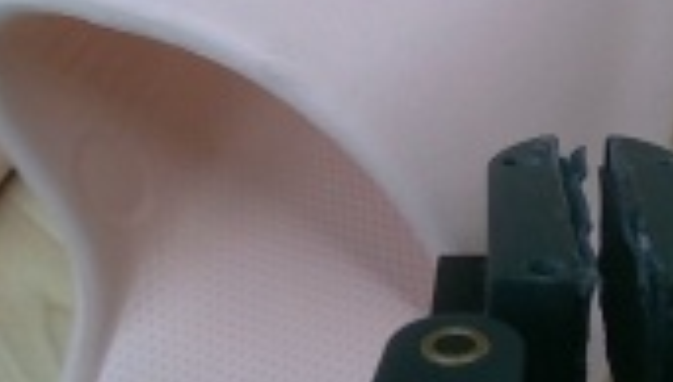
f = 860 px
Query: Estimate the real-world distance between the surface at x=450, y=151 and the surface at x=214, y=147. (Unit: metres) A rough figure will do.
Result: 0.09
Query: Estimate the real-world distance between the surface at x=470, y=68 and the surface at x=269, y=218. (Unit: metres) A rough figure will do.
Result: 0.08
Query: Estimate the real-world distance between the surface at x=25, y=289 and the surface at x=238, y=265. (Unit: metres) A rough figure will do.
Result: 0.07
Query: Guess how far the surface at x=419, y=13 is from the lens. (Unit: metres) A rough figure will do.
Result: 0.10
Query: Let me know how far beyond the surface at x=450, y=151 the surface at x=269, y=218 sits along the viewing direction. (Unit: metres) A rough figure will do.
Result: 0.08
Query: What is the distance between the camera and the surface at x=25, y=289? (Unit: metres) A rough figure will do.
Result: 0.22
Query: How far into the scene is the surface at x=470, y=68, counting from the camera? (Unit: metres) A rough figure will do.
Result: 0.11
